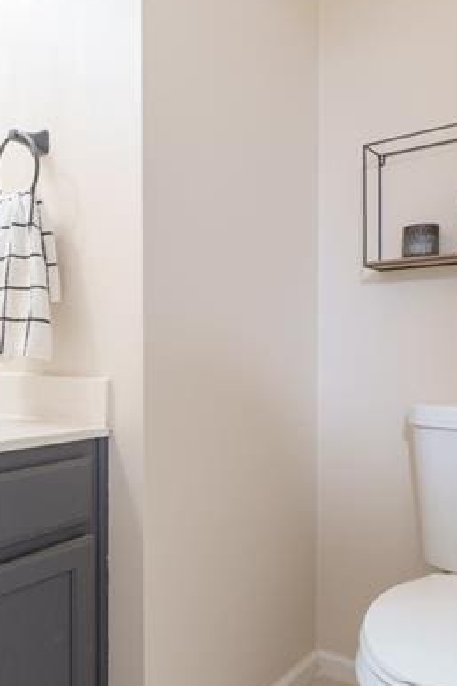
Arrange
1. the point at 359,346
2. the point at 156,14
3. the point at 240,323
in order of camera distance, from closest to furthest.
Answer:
the point at 156,14, the point at 240,323, the point at 359,346

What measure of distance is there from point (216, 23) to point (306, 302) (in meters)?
0.78

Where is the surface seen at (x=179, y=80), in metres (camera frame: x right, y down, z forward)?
(-0.11, -0.55, 1.35)

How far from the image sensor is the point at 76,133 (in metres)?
1.37

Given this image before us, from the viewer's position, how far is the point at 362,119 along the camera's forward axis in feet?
6.21

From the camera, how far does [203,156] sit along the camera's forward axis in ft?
4.71

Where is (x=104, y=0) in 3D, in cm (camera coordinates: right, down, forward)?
(-26, -70, 131)

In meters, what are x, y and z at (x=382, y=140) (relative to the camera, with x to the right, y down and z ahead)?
(0.42, -0.57, 1.85)

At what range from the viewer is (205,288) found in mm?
1439

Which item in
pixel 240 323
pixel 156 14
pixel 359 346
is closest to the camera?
pixel 156 14

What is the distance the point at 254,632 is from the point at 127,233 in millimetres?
1068

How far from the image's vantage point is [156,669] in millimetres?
1274

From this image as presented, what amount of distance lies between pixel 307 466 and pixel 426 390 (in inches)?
15.8

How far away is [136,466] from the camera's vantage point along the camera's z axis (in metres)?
1.27

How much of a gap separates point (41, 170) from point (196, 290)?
0.46 meters

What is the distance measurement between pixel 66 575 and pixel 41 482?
0.20m

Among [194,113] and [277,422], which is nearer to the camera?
[194,113]

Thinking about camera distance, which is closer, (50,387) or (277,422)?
(50,387)

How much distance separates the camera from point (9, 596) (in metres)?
1.09

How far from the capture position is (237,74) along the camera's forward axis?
1.56 meters

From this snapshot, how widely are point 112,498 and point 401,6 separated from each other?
5.08ft

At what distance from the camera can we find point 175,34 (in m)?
1.34

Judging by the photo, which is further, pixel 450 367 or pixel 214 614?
pixel 450 367
